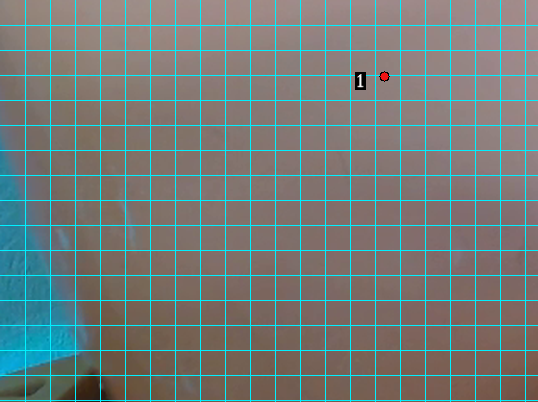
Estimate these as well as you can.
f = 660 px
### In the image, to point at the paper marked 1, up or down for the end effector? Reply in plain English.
The gripper should go up.

